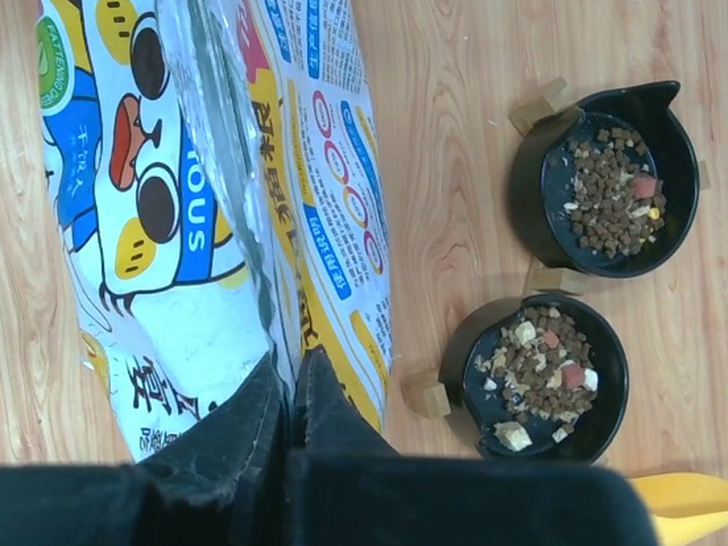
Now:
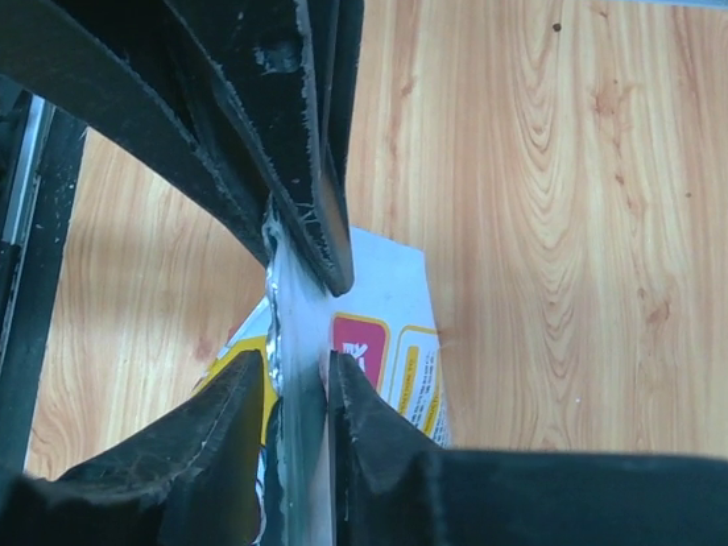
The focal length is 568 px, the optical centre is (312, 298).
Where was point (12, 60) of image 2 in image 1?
moved
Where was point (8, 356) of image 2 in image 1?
out of view
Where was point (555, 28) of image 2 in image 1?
out of view
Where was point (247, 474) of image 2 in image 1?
on the gripper
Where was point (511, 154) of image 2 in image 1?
out of view
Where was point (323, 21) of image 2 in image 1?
moved
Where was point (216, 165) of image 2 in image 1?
moved
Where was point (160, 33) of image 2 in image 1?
out of view
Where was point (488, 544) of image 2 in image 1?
on the gripper
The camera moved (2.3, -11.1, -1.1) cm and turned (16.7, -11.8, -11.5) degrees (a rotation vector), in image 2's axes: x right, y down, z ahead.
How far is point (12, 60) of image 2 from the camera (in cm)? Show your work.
Match in image 1: it moved, so can't triangulate
Depth ≈ 8.5 cm
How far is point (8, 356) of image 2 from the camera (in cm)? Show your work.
Match in image 1: out of view, so can't triangulate
Depth ≈ 42.0 cm
